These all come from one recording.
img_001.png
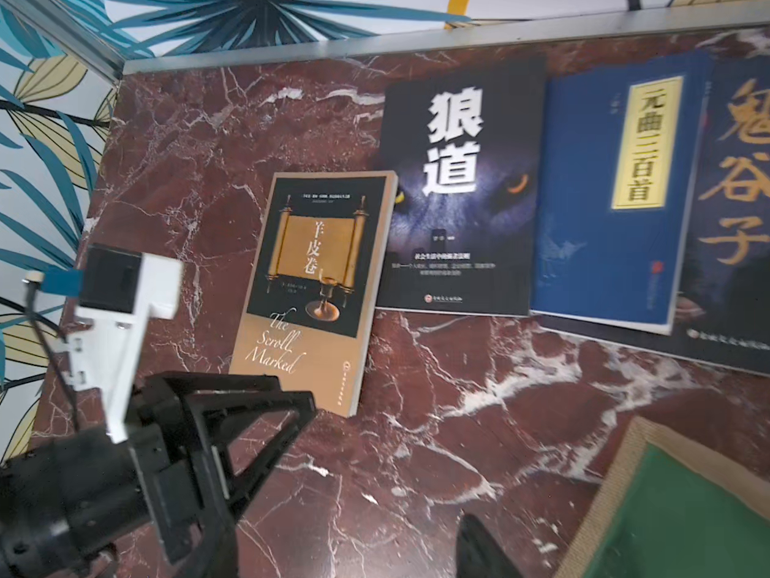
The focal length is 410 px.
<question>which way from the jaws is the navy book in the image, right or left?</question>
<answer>Right.</answer>
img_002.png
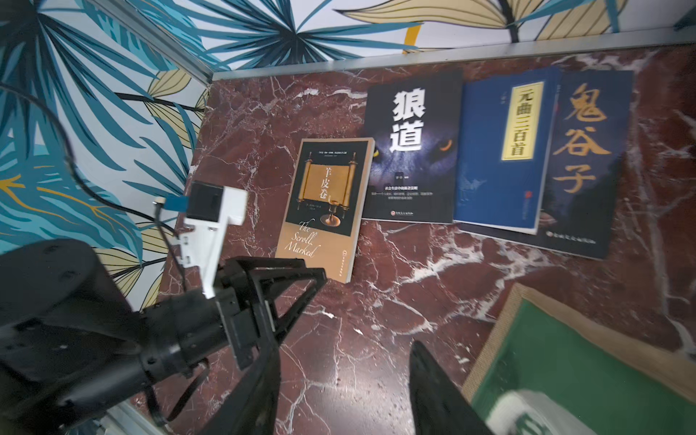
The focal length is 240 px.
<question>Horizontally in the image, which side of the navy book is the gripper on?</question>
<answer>Left.</answer>
